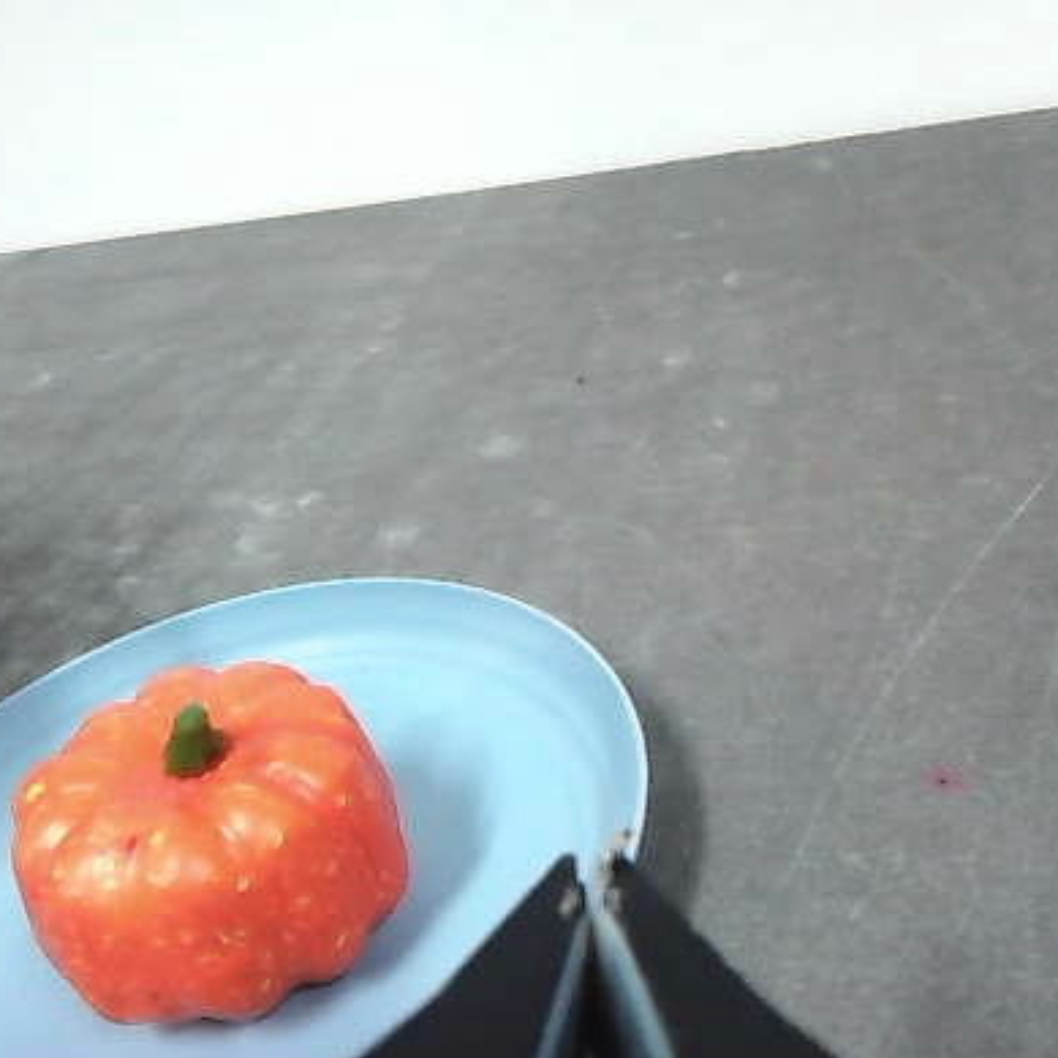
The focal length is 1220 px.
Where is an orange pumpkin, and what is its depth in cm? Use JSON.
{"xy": [210, 858], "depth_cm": 23.6}
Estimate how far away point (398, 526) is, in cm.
43.3
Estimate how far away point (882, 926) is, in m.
0.259
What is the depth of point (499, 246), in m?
0.653
